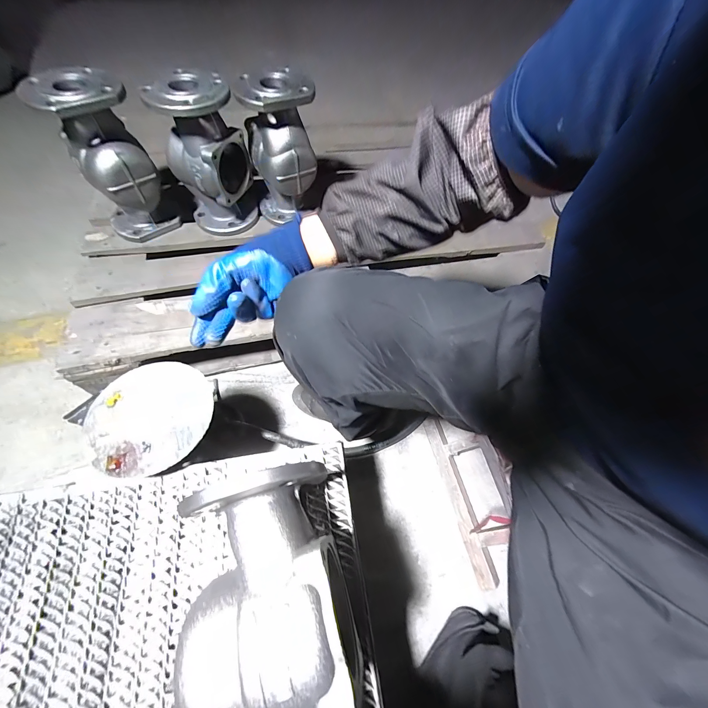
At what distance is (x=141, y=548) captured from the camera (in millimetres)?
380

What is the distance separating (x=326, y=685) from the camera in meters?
0.22

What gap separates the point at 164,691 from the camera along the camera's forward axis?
1.055 ft

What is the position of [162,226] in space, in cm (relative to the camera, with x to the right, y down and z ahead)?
(-46.5, -31.2, 72.5)

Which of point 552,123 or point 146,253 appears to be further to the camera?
point 146,253

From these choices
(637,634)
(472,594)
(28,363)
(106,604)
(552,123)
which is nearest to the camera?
(552,123)

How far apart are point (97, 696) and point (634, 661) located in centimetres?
50.5

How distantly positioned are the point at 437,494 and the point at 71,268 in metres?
1.11

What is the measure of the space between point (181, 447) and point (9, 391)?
0.57m

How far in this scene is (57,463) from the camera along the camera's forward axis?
58.4cm

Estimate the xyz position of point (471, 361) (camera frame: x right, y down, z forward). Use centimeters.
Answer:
(12.3, 0.8, 31.1)

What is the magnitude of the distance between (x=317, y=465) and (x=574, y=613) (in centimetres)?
25.6

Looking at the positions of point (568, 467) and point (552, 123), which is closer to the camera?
point (552, 123)

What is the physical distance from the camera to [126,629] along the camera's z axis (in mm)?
342

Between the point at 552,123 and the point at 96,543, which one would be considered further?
the point at 96,543

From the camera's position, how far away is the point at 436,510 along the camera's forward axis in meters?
0.61

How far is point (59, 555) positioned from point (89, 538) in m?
0.03

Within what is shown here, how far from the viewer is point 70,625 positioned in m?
0.34

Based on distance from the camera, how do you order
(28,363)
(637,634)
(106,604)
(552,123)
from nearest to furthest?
(552,123) < (637,634) < (106,604) < (28,363)

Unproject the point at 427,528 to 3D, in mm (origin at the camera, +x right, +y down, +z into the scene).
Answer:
(144, 344, 585)

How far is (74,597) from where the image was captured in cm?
35.3

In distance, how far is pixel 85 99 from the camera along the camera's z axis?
485 mm

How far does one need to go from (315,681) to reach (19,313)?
1029 mm
